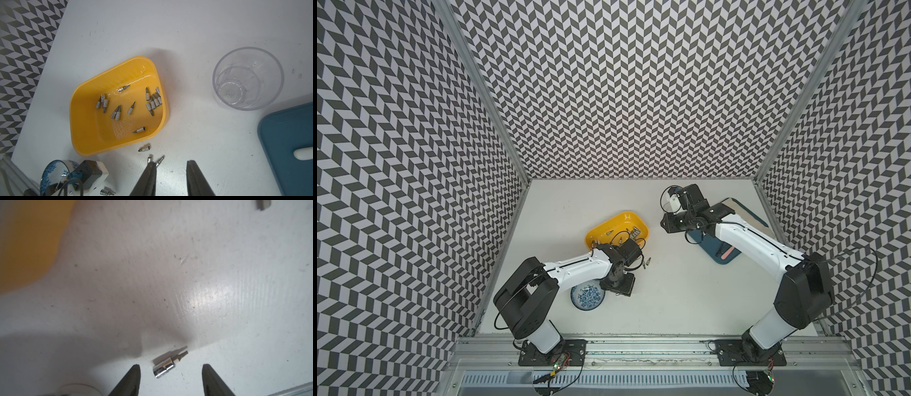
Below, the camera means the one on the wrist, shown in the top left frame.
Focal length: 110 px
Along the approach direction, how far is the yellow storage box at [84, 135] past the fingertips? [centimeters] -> about 15.0 cm
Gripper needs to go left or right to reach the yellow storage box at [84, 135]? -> left
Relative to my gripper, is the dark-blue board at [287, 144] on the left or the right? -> right
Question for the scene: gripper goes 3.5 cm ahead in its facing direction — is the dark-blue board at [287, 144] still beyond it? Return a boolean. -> true
